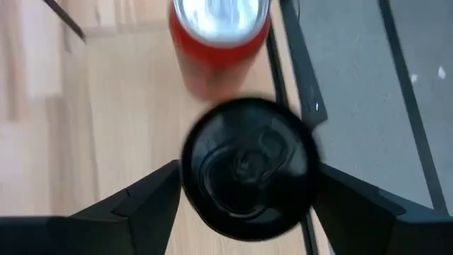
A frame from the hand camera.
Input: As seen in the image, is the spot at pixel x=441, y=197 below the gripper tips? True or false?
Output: true
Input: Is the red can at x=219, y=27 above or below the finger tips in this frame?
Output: above
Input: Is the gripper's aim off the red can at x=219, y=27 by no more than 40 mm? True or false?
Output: false
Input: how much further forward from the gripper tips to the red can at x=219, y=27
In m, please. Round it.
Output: ~0.04 m
